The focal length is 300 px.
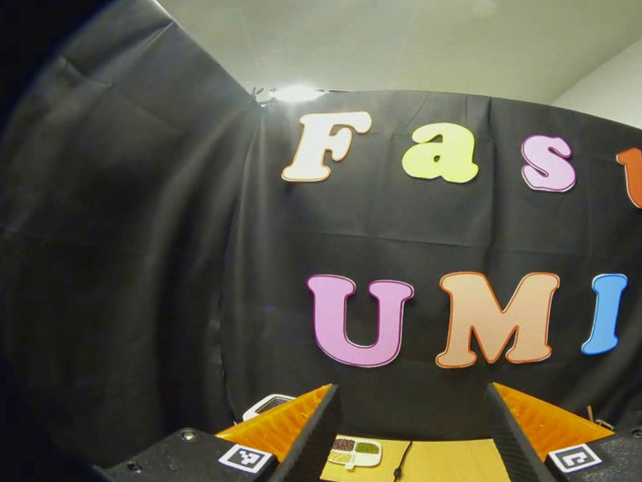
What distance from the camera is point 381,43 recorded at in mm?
1796

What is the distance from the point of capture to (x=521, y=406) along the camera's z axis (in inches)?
3.74

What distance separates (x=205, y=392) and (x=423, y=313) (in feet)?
2.506

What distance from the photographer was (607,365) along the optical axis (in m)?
0.490

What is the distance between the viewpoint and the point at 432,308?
0.706 metres

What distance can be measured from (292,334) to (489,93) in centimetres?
277.9

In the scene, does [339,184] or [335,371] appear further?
[339,184]

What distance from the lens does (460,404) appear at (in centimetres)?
64.2

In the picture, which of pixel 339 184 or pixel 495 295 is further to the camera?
pixel 339 184

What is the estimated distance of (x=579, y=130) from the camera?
0.637 meters

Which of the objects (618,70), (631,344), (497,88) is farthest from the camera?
(497,88)

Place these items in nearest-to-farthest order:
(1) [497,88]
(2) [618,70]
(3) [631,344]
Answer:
(3) [631,344] → (2) [618,70] → (1) [497,88]

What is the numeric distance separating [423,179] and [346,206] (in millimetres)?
240

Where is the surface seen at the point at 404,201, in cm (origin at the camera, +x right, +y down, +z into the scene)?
(23.0, -12.9, 78.8)

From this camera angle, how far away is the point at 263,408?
2.202ft

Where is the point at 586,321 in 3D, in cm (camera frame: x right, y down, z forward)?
(74.1, 27.0, 54.6)

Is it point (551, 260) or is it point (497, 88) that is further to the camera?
point (497, 88)

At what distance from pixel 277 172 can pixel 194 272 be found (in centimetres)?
45.7

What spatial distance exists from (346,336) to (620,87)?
2621mm

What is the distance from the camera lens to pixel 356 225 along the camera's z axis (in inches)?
32.44

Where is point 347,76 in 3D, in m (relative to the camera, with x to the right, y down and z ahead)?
(0.112, -1.685, 2.267)

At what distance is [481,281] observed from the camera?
66.6cm

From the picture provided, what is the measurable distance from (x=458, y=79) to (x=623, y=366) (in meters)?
2.654
